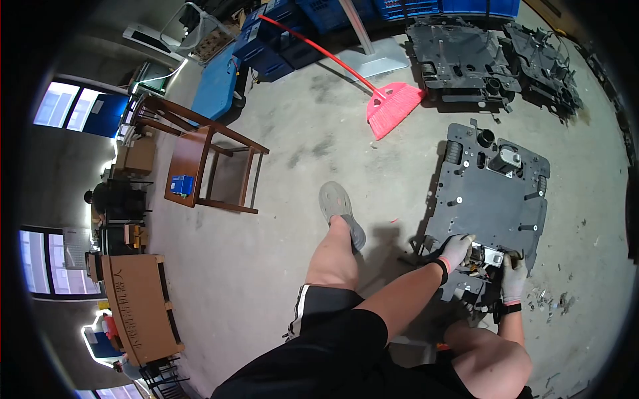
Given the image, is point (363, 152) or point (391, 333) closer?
point (391, 333)

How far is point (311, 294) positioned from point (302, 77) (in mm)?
1123

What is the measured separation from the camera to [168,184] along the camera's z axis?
819mm

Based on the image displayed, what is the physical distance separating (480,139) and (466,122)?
0.195 metres

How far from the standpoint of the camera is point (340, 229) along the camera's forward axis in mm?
660

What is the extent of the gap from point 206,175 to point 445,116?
1.514 meters

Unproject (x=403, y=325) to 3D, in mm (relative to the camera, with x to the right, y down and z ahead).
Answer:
(132, 207, 319)

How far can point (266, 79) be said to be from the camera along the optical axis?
3.389ft

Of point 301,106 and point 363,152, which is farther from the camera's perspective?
point 301,106

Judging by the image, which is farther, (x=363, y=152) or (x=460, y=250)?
(x=363, y=152)

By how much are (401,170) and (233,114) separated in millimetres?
1128

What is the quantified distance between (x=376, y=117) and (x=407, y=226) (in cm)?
45.7

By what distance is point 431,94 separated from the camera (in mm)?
615

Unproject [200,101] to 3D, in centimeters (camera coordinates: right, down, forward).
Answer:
(-93.7, -79.2, 107.2)

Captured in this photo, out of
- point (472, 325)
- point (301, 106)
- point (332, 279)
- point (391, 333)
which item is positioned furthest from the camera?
point (301, 106)

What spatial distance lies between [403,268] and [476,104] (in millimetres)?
758

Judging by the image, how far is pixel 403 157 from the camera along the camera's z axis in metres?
0.766

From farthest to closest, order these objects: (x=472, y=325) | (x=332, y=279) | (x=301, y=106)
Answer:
(x=301, y=106) > (x=472, y=325) > (x=332, y=279)

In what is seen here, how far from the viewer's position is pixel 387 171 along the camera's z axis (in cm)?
79.0

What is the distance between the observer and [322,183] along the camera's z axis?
0.900 m

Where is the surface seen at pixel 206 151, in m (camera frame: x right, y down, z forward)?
(-0.507, -0.251, 0.688)

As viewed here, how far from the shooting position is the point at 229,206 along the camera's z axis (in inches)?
37.86

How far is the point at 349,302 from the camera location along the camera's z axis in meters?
0.354
